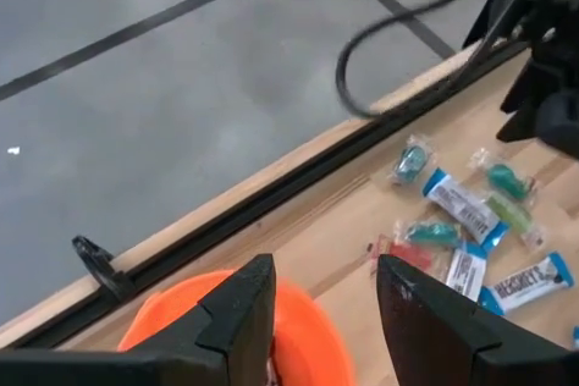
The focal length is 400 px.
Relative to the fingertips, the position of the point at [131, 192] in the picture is higher.
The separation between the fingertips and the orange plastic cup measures 17.1 centimetres.
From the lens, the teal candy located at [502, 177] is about 41.5 centimetres away.
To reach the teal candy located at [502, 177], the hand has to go right.
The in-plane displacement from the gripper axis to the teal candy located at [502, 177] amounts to 20.8 centimetres to the right and 5.8 centimetres down.
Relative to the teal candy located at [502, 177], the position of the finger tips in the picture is lower.
